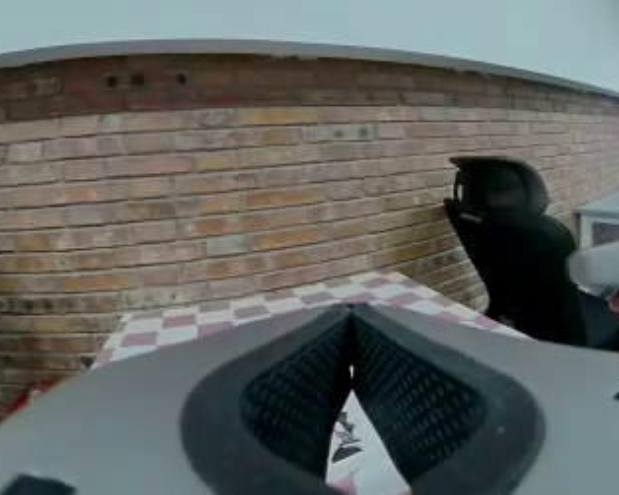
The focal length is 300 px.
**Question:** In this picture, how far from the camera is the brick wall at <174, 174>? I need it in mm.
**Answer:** 757

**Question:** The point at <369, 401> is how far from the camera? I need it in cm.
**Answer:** 10.7

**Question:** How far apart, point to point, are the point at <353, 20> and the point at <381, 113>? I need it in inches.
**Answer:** 12.4

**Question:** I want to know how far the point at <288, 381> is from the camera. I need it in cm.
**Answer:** 8.5

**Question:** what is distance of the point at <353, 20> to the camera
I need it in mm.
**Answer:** 646

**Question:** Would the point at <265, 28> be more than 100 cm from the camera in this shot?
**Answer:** no

